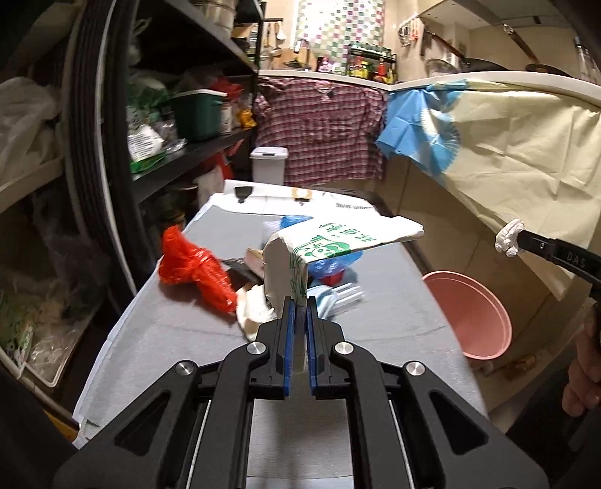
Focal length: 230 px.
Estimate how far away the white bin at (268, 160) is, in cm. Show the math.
Actual size: about 17.5 cm
Opposite edges: (252, 162), (285, 166)
Size in pixels = sqrt((285 - 252)^2 + (166 - 162)^2) = 33 px
Distance from the camera = focal length * actual size / size in pixels = 230 * 17.5 / 33 = 122.0 cm
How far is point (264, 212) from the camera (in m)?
0.562
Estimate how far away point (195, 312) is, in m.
0.280
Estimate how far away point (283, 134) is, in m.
1.267
